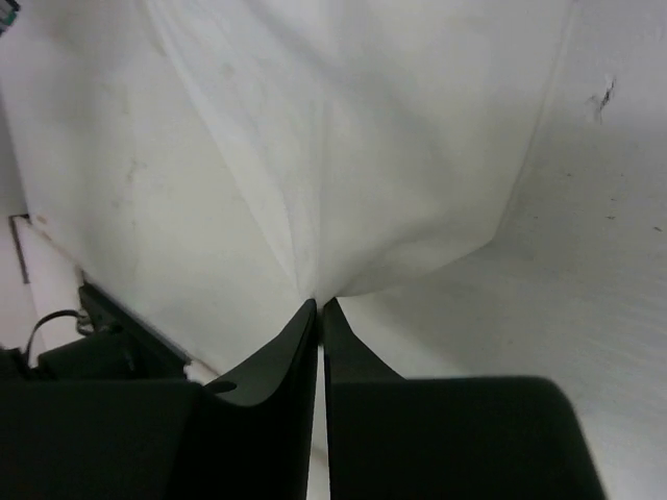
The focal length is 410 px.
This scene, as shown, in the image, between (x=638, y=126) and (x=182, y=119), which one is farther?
(x=182, y=119)

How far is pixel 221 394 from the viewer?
0.066 metres

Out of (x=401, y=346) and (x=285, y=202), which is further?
(x=285, y=202)

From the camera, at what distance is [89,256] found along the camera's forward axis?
368mm

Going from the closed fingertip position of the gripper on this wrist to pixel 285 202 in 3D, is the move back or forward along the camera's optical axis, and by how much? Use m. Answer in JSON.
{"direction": "forward", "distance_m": 0.032}

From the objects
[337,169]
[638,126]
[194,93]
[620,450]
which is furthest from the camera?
[194,93]

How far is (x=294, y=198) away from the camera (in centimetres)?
17.6

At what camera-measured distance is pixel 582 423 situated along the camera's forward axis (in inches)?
4.79

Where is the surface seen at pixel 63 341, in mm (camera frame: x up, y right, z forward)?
(-109, -338, 503)

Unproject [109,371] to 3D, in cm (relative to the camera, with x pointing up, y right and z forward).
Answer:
(-9.0, -17.2, 31.0)

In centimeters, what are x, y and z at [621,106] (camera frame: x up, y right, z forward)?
(3.5, 6.8, 9.6)

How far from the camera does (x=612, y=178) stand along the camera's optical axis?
10.1 centimetres

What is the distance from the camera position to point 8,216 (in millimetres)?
514

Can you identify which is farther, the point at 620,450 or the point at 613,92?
the point at 620,450

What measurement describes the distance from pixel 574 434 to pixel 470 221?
10.2cm

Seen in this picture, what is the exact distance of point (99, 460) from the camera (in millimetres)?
30

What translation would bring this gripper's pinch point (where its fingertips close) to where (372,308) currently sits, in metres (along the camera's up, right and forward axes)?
(-0.003, 0.020, 0.015)

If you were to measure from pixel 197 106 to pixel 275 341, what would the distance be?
14.7 cm

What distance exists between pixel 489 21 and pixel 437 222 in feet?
0.191

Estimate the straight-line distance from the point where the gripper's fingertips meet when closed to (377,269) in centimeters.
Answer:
2.5

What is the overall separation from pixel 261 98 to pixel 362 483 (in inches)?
6.67

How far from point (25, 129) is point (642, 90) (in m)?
0.485

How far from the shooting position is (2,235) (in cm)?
51.6

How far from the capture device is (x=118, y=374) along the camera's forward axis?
0.314 metres

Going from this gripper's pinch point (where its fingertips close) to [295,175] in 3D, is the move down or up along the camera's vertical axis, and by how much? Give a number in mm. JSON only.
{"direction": "up", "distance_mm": 52}

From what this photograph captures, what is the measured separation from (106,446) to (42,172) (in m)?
0.461

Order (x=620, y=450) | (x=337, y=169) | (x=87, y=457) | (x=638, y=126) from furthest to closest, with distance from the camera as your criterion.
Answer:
(x=337, y=169) > (x=620, y=450) > (x=638, y=126) > (x=87, y=457)
